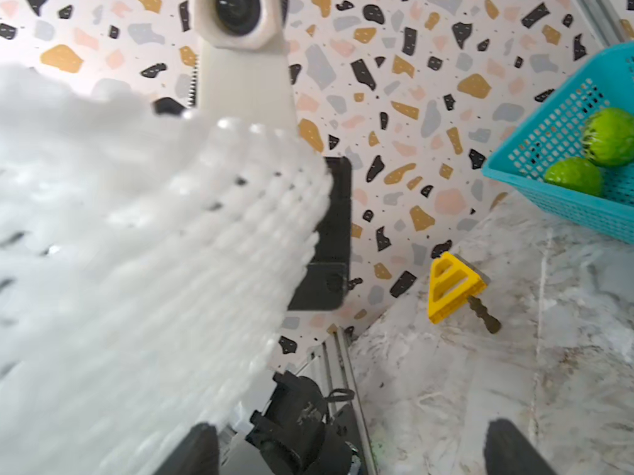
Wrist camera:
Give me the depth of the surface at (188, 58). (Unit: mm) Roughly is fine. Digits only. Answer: 721
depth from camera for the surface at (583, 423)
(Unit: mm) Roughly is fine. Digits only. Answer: 371
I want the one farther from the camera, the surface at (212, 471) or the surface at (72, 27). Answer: surface at (72, 27)
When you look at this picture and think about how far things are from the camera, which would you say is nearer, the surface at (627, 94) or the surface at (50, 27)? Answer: surface at (627, 94)
